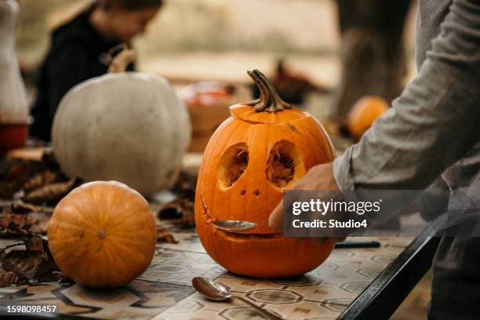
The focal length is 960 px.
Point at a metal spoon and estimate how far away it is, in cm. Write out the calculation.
Pixel: (236, 225)
Edges: (213, 226), (267, 220)
Apparent size = √((267 − 213)² + (226 − 220)²) = 54 px
Real size ≈ 7.5 cm
Distance from the camera = focal length × real size ÷ apparent size = 960 × 7.5 ÷ 54 = 133.3 cm
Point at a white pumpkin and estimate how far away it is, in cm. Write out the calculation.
Pixel: (122, 130)
Edges: (53, 125), (190, 136)
Apparent size = √((190 − 53)² + (136 − 125)²) = 137 px
Real size ≈ 26.1 cm
Distance from the camera = focal length × real size ÷ apparent size = 960 × 26.1 ÷ 137 = 182.9 cm
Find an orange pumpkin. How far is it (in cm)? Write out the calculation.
Pixel: (258, 184)
Edges: (249, 275), (264, 76)
Apparent size = √((264 − 249)² + (275 − 76)²) = 200 px
Real size ≈ 27.9 cm
Distance from the camera = focal length × real size ÷ apparent size = 960 × 27.9 ÷ 200 = 133.9 cm
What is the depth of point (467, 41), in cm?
107.1
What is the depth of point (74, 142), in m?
1.837
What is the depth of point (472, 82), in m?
1.080
